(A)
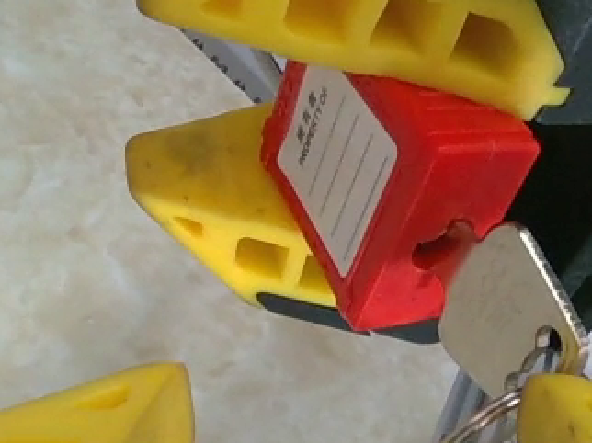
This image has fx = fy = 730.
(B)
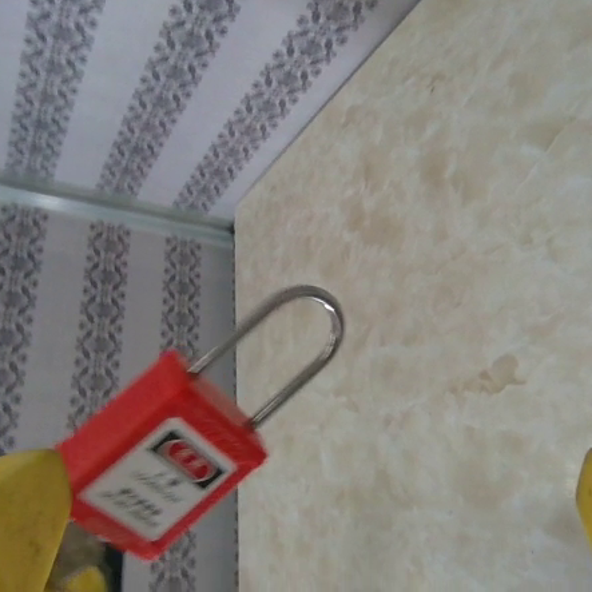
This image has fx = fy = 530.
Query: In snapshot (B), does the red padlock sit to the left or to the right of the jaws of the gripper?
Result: left
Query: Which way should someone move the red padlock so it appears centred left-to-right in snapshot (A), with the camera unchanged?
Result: left
